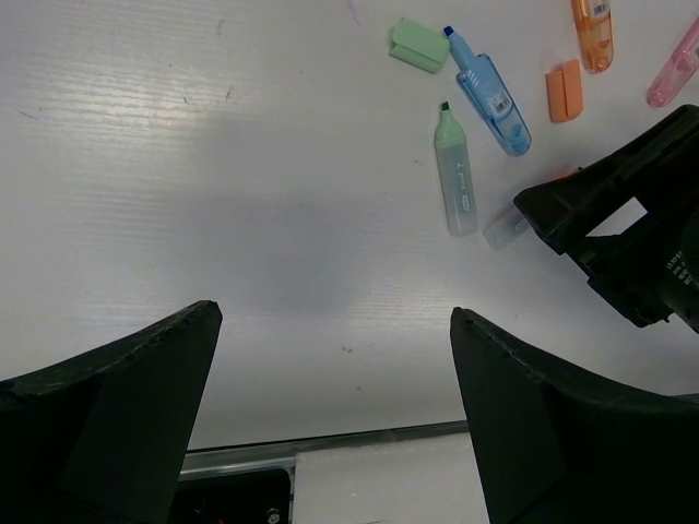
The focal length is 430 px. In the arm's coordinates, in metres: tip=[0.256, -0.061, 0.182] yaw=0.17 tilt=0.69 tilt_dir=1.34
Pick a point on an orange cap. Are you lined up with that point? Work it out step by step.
Orange cap: pixel (564, 82)
Going straight down, the gripper lands at: (268, 230)
Error right in the image: about 0.228 m
Error up in the image: about 0.109 m
Image right, in the arm's axes = (cos(yaw), sin(yaw)) = (cos(0.17), sin(0.17)) = (0.986, 0.169)
Image up, in the arm's axes = (-sin(yaw), cos(yaw)) = (-0.169, 0.986)
Move = error right * image right + error up * image up = 0.228 * (0.986, 0.169) + 0.109 * (-0.169, 0.986) = (0.206, 0.146) m
Goal = tip + move = (0.256, -0.061) + (0.206, 0.146) = (0.462, 0.085) m
Distance to move = sqrt(0.206^2 + 0.146^2) = 0.252 m
Lined up (within 0.02 m)? 0.252 >= 0.02, so no
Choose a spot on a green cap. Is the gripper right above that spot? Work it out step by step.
Green cap: pixel (418, 46)
Going straight down, the gripper lands at: (268, 230)
Error right in the image: about 0.103 m
Error up in the image: about 0.124 m
Image right, in the arm's axes = (cos(yaw), sin(yaw)) = (cos(0.17), sin(0.17)) = (0.986, 0.169)
Image up, in the arm's axes = (-sin(yaw), cos(yaw)) = (-0.169, 0.986)
Move = error right * image right + error up * image up = 0.103 * (0.986, 0.169) + 0.124 * (-0.169, 0.986) = (0.081, 0.140) m
Goal = tip + move = (0.256, -0.061) + (0.081, 0.140) = (0.337, 0.079) m
Distance to move = sqrt(0.081^2 + 0.140^2) = 0.162 m
Lined up (within 0.02 m)? 0.162 >= 0.02, so no
